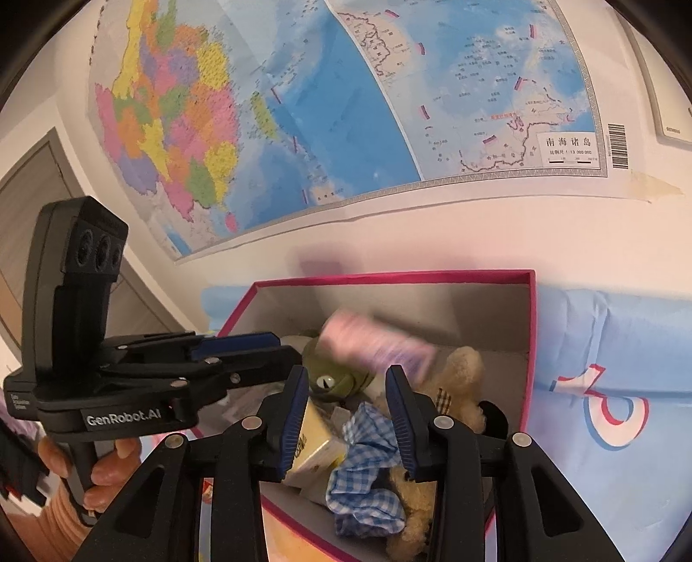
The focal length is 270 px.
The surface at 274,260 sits 35.7 cm from the camera.
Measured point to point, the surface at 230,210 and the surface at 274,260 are 9.4 cm apart.
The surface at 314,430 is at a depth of 16.3 cm.
